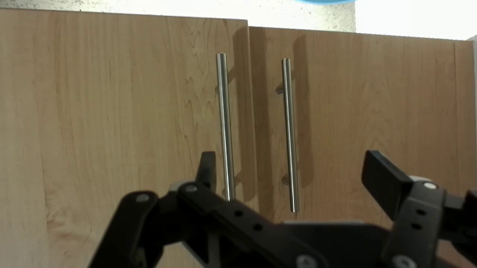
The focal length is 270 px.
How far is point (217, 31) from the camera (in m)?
0.359
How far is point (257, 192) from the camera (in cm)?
37.8
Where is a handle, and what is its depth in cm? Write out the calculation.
Pixel: (287, 91)
Edges: (282, 59), (294, 212)
Size in the image = √((294 - 282)² + (212 - 59)²) = 153 px
Physical size ≈ 20.3 cm
Depth = focal length × physical size / size in the image = 270 × 20.3 / 153 = 35.8 cm
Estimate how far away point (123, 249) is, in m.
0.082
